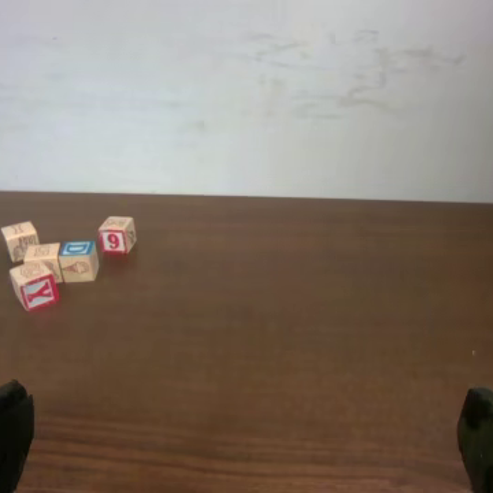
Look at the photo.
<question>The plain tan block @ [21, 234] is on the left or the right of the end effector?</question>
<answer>Left</answer>
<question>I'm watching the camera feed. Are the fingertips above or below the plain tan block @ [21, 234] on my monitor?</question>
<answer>Below</answer>
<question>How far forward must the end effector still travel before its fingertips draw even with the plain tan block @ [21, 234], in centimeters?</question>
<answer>35.1 centimeters</answer>
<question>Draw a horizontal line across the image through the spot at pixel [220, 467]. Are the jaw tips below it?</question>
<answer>No</answer>
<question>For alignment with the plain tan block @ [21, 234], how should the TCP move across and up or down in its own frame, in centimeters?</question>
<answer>23.5 centimeters to the left / 11.1 centimeters down</answer>
